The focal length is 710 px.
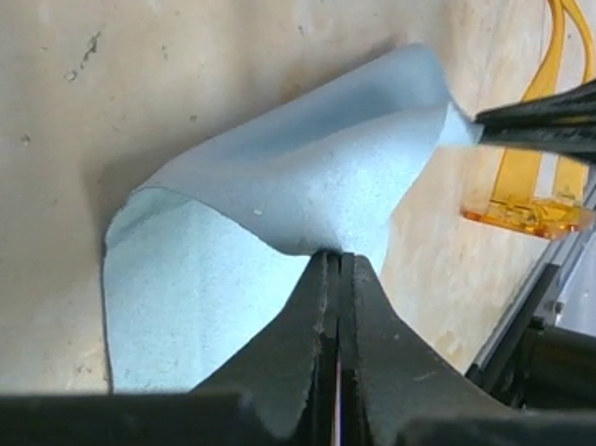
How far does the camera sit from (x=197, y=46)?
0.516 ft

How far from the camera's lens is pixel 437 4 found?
26.9 cm

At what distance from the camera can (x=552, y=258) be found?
579 mm

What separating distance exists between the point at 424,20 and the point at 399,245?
89mm

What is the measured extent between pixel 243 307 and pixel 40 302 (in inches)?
2.66

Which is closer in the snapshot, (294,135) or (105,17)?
(105,17)

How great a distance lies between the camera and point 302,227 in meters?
0.152

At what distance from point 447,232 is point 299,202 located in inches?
7.77

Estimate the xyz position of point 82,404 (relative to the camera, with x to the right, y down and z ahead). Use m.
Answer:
(-0.010, 0.009, 0.035)

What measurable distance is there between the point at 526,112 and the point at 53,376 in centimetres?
15.8

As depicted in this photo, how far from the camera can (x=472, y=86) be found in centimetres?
32.3

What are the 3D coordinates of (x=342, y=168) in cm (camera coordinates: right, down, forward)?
(1.0, -1.3, 16.0)

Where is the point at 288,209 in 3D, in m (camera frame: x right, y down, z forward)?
(-0.002, -0.003, 0.151)

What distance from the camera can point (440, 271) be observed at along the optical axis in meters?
0.337

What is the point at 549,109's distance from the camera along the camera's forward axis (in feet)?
0.713

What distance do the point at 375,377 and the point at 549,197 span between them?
358 millimetres

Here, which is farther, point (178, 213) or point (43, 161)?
point (178, 213)

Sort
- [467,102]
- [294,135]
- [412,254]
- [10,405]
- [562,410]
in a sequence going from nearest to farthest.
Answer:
[10,405]
[294,135]
[412,254]
[467,102]
[562,410]

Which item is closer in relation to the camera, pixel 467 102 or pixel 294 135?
pixel 294 135

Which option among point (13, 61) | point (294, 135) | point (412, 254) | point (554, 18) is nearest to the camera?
point (13, 61)

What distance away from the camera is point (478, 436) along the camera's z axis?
0.107ft

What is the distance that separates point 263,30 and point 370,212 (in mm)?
54

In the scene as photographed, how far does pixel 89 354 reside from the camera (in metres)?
0.150
